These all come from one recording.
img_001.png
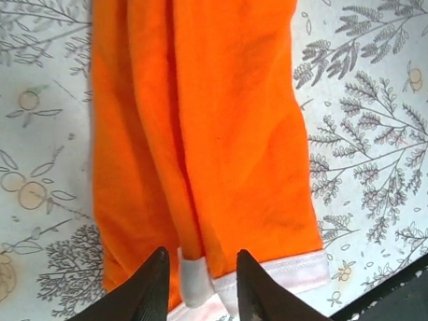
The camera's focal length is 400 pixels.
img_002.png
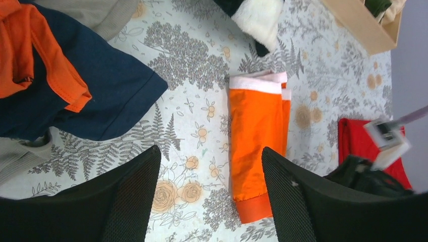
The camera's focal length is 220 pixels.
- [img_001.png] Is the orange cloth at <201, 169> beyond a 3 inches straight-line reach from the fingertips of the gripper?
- no
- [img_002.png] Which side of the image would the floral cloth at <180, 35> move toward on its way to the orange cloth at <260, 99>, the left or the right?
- right
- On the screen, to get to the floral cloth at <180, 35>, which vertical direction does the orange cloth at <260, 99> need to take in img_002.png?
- up
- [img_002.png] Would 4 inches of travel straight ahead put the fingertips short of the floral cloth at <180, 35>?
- yes
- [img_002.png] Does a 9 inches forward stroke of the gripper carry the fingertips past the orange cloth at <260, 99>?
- yes
